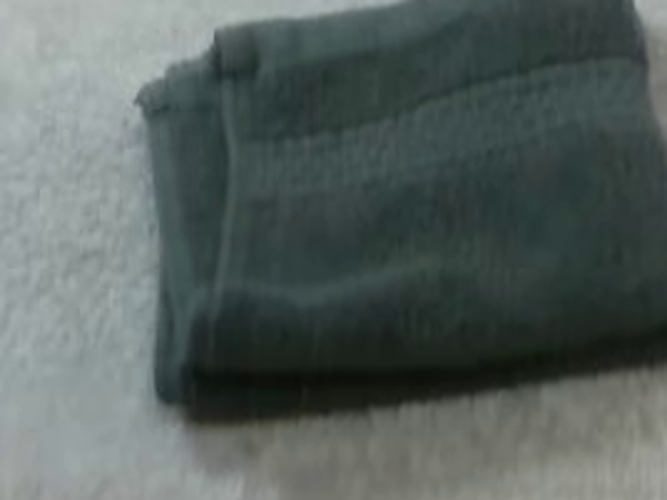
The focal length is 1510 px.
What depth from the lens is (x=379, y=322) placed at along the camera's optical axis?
1.234ft

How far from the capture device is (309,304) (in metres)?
0.378

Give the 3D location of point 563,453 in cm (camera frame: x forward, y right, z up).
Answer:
(35.3, 5.4, -4.8)

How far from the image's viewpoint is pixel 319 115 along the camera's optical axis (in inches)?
16.62

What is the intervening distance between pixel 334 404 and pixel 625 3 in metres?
0.138

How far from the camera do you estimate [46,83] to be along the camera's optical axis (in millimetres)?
459

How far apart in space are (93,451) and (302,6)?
0.151m

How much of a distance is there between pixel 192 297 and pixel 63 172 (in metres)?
0.071

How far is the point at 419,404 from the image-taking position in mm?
369

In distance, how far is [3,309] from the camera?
41.4 cm

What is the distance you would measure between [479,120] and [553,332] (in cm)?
7.0

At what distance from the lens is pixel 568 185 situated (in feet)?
1.277

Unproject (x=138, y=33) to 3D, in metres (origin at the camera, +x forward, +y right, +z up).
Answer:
(0.463, -0.058, 0.065)

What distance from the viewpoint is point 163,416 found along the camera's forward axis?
38.4 centimetres

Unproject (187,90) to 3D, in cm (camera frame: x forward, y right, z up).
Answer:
(43.6, -4.1, 4.5)

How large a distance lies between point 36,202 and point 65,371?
5.9cm

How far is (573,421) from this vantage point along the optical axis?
35.7 centimetres

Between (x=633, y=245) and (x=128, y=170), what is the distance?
0.480 feet
